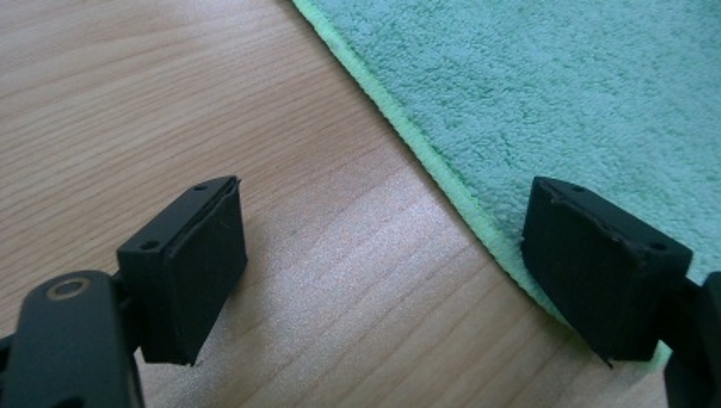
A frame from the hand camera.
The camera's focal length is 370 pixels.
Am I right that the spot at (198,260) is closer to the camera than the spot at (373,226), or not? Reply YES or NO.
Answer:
YES.
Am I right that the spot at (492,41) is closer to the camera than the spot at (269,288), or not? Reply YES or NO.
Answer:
NO.
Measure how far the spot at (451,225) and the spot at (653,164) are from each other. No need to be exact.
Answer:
I'd say 6 cm.
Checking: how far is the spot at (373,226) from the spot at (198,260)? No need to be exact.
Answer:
About 5 cm apart.
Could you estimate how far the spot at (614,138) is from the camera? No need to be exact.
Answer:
Its depth is about 10 cm.
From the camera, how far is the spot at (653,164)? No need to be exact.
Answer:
The camera is 10 cm from the spot at (653,164).
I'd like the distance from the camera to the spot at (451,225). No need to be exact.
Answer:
That's 11 cm.
